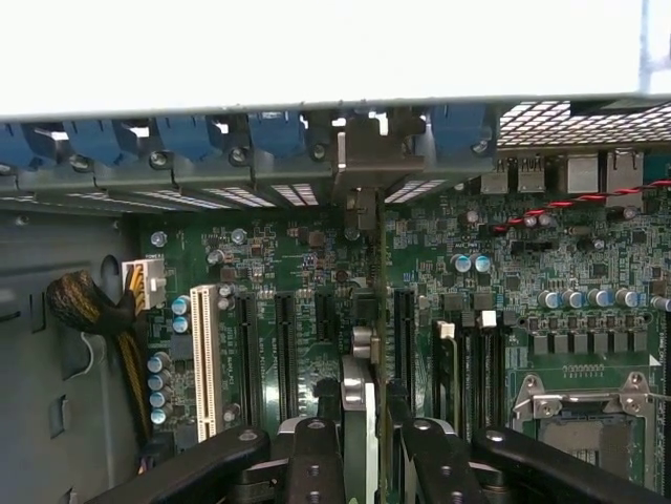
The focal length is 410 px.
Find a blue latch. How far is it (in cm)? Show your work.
Location: (278, 130)
Edges: (250, 136), (305, 133)
Size in pixels = sqrt((305 - 250)**2 + (136 - 133)**2) = 55 px
Actual size ~ 1.2 cm
Distance = focal length * actual size / size in pixels = 410 * 1.2 / 55 = 8.9 cm
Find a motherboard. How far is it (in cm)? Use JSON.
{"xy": [305, 264], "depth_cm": 21.4}
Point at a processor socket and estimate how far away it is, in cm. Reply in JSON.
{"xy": [586, 411], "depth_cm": 21.6}
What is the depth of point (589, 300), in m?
0.212
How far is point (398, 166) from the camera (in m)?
0.104
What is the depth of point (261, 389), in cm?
21.6
